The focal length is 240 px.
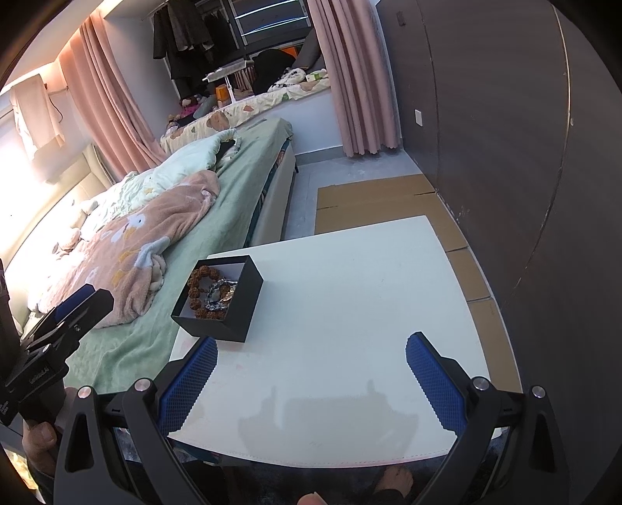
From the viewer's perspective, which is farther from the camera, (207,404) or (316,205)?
(316,205)

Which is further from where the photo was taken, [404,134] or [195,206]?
[404,134]

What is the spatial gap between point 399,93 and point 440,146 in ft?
2.177

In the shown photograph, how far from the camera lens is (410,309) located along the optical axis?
28.0 centimetres

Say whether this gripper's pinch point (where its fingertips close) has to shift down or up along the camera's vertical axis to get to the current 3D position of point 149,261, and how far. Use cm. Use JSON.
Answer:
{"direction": "up", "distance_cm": 4.8}

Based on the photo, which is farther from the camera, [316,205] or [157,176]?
[316,205]

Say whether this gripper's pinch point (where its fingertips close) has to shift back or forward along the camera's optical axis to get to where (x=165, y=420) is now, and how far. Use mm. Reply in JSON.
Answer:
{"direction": "back", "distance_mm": 74}

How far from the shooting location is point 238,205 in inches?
26.59

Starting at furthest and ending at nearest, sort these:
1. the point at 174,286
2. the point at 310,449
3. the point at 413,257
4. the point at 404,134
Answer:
the point at 404,134 → the point at 174,286 → the point at 413,257 → the point at 310,449

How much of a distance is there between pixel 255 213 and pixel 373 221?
1.852 feet

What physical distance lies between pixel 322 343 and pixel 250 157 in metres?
0.871

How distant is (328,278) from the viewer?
354 mm

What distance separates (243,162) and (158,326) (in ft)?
2.436

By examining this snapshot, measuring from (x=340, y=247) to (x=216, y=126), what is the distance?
1.727m

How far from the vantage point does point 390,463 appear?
166mm

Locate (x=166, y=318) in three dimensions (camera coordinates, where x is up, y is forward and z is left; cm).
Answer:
(-10.0, 38.8, 27.3)

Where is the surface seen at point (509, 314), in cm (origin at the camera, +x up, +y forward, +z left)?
(-15.3, 55.7, -63.4)

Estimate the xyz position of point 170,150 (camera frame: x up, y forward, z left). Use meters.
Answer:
(0.999, 1.631, 1.211)

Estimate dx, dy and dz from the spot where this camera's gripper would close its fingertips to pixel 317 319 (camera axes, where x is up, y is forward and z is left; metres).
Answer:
(-0.034, 0.183, -0.008)

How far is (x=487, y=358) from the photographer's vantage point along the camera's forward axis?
0.536 m

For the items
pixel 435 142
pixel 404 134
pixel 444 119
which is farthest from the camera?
pixel 404 134

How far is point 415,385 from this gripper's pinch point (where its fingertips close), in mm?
169

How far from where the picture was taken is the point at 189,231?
597 millimetres

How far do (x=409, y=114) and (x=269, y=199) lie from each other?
41.30 inches

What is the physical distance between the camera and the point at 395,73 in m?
1.130

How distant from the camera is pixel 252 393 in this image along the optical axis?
10.20 inches

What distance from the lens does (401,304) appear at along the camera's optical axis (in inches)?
11.39
